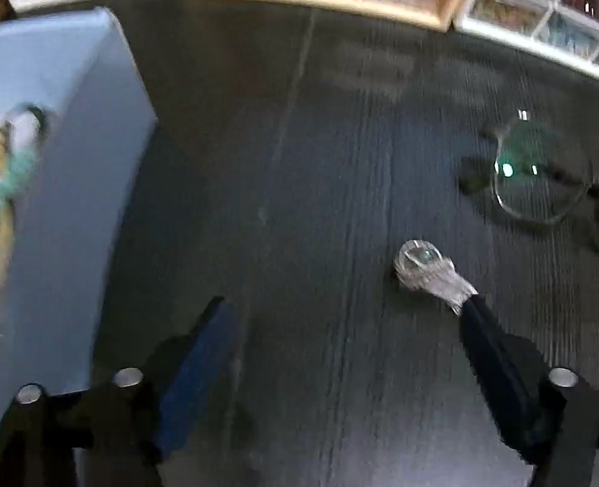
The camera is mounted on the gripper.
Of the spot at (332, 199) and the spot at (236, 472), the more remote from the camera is the spot at (332, 199).
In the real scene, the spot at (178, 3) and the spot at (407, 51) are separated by 15 cm, point to point.
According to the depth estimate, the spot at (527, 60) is 20 cm from the camera.
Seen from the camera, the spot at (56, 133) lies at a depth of 10 cm.
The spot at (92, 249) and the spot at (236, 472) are 10 cm apart.
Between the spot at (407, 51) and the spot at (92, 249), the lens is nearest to the spot at (92, 249).
